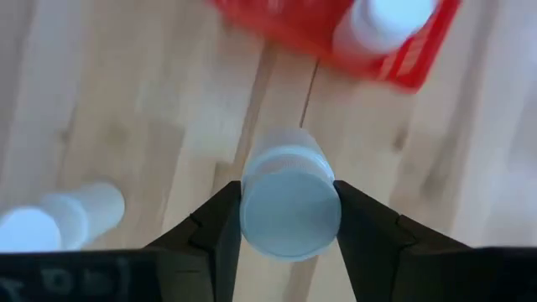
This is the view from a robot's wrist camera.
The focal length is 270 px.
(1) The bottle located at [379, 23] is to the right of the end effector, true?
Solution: yes
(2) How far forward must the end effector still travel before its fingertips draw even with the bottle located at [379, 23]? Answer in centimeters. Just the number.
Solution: 6.6
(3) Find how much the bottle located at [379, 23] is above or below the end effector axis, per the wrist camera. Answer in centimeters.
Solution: up: 6.9
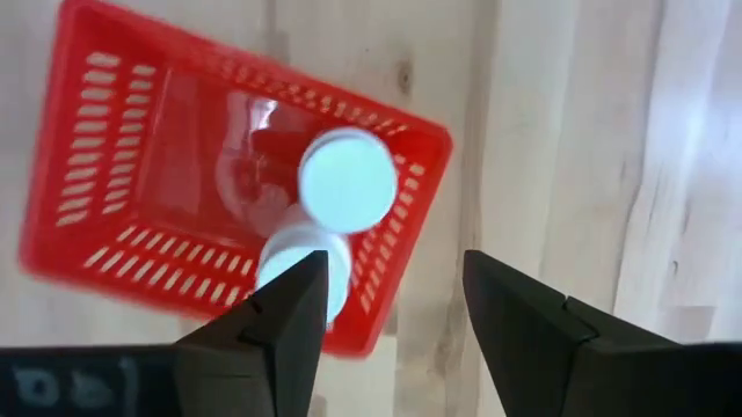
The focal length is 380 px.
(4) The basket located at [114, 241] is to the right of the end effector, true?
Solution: no
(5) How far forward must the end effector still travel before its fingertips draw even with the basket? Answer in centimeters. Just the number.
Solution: 7.1
